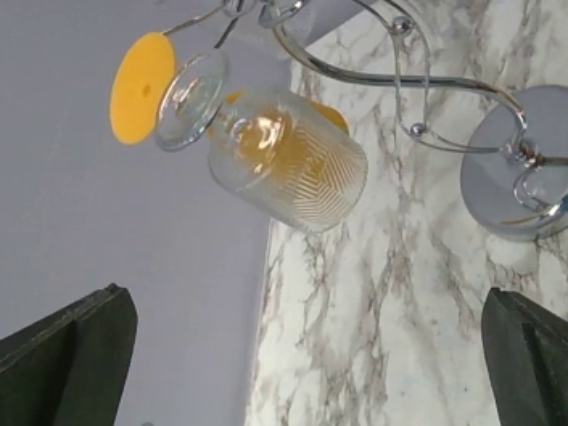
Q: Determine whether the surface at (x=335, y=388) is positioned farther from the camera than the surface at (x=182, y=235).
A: Nope.
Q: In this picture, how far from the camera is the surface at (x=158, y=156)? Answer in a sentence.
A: The scene depth at the surface at (x=158, y=156) is 810 millimeters.
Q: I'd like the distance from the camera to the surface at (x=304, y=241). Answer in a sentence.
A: The camera's distance to the surface at (x=304, y=241) comes out to 808 millimeters.
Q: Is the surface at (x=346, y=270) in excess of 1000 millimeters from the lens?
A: Nope.
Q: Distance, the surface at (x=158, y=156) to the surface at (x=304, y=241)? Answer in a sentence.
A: The estimated distance from the surface at (x=304, y=241) to the surface at (x=158, y=156) is 213 millimeters.
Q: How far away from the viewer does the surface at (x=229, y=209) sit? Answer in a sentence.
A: The surface at (x=229, y=209) sits 859 millimeters from the camera.
